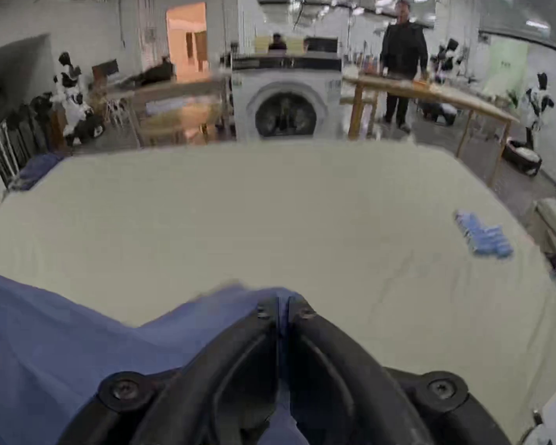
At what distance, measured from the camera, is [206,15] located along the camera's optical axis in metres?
3.69

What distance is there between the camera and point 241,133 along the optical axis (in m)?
1.21

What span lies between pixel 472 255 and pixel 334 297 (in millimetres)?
313

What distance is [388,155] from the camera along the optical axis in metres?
0.64

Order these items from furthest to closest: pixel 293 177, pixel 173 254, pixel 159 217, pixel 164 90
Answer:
pixel 164 90 > pixel 293 177 > pixel 159 217 > pixel 173 254

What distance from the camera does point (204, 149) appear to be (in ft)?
2.25

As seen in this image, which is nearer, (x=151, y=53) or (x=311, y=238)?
(x=311, y=238)

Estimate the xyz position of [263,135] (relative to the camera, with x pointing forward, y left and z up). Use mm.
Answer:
(1224, 84, 506)

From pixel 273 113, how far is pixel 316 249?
3.319 feet

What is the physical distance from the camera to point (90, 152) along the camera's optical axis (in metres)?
2.19

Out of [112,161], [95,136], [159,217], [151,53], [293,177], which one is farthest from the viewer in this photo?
[151,53]

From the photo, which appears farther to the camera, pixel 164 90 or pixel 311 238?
pixel 164 90

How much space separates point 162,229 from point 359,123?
1268 millimetres

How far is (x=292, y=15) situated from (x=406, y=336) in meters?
8.00

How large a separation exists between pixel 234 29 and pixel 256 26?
1.83m

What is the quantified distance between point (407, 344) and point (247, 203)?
0.39 meters

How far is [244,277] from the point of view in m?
0.33

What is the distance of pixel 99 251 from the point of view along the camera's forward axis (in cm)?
35.1

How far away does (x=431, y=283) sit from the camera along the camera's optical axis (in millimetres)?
304

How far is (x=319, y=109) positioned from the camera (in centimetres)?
109.9

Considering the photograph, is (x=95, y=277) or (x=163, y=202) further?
(x=163, y=202)

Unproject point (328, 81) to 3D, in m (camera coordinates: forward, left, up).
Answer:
(0.969, -0.260, 0.724)

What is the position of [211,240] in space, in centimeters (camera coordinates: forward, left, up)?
(38.5, 11.9, -3.4)
